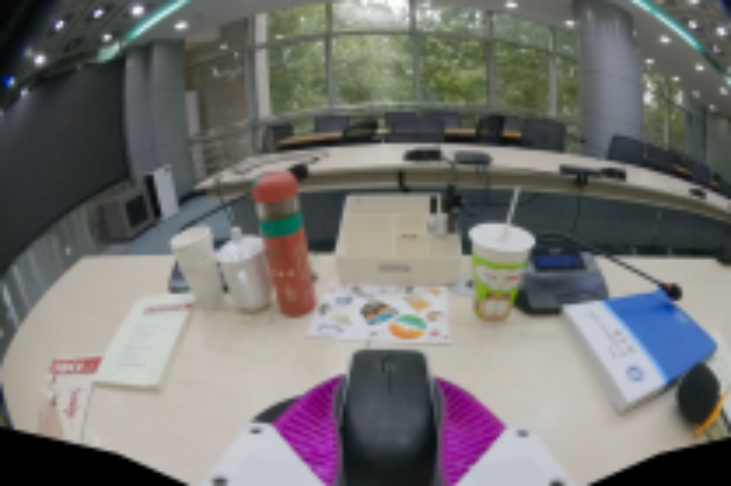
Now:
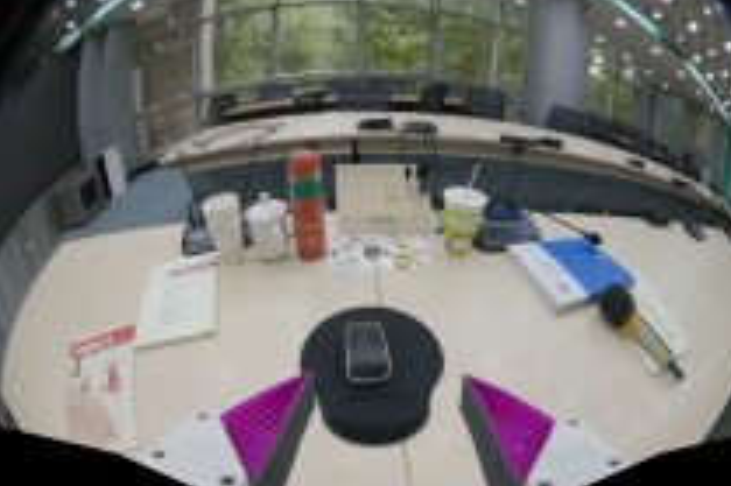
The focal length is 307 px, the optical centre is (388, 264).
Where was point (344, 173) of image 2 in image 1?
[355, 205]
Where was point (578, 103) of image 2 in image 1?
[636, 131]
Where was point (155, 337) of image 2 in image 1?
[110, 377]
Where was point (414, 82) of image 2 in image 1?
[474, 115]
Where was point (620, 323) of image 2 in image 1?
[698, 420]
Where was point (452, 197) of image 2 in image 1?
[483, 238]
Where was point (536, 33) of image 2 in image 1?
[590, 57]
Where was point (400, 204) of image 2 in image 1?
[420, 246]
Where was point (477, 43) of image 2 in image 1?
[535, 75]
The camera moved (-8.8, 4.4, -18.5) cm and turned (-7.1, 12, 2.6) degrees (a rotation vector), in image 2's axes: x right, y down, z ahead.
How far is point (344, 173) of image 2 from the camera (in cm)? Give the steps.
Same point in image 1: (355, 205)
Lens distortion: small
Corrected for the turn = (355, 205) rotated by (7.1, -12, -2.6) degrees = (281, 164)
Shift in x = 281 - 344 = -63 px
Pixels from centre = 281 - 388 = -107 px
Depth = (focal length * move right - pixels from centre * move ahead) / shift = (307 * (-8.8) - (-107) * (-18.5)) / (-63) = (-2701.6 - 1979.5) / (-63) = -4681.1 / (-63) = 74.3 cm
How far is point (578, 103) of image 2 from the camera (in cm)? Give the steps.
Same point in image 1: (636, 131)
Lens distortion: too large to triangulate
Depth: about 312.0 cm
